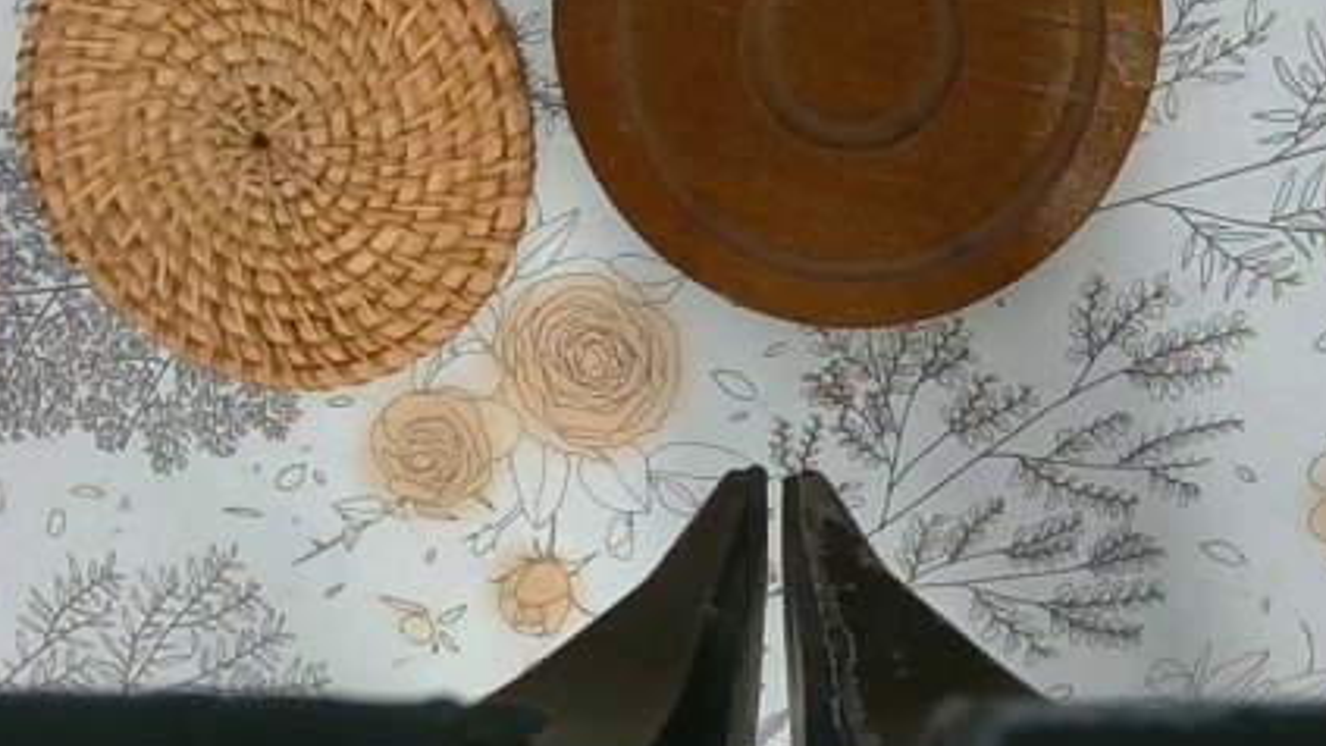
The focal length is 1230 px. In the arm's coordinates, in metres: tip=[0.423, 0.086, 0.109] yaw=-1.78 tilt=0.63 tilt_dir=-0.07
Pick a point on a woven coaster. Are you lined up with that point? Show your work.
Woven coaster: at (277, 120)
Going straight down, the gripper lands at: (826, 326)
Offset right in the picture ≈ -0.108 m
Offset up in the picture ≈ 0.038 m
Picture right, in the arm's axes = (cos(yaw), sin(yaw)) = (cos(-1.78), sin(-1.78)) = (-0.208, -0.978)
Picture up, in the arm's axes = (-sin(yaw), cos(yaw)) = (0.978, -0.208)
Move = offset right × picture right + offset up × picture up = -0.108 × (-0.208, -0.978) + 0.038 × (0.978, -0.208) = (0.060, 0.098) m
New position = tip + move = (0.423, 0.086) + (0.060, 0.098) = (0.483, 0.184) m
Length of the move = √(0.060² + 0.098²) = 0.115 m
Lined up (within 0.02 m)? 0.115 ≥ 0.02, so no
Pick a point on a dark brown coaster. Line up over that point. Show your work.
Dark brown coaster: at (854, 10)
Going straight down, the gripper lands at: (826, 326)
Offset right in the picture ≈ 0.005 m
Offset up in the picture ≈ 0.058 m
Picture right, in the arm's axes = (cos(yaw), sin(yaw)) = (cos(-1.78), sin(-1.78)) = (-0.208, -0.978)
Picture up, in the arm's axes = (-sin(yaw), cos(yaw)) = (0.978, -0.208)
Move = offset right × picture right + offset up × picture up = 0.005 × (-0.208, -0.978) + 0.058 × (0.978, -0.208) = (0.056, -0.017) m
New position = tip + move = (0.423, 0.086) + (0.056, -0.017) = (0.479, 0.069) m
Length of the move = √(0.056² + (-0.017)²) = 0.059 m
Lined up before the move (within 0.02 m)? 0.059 ≥ 0.02, so no
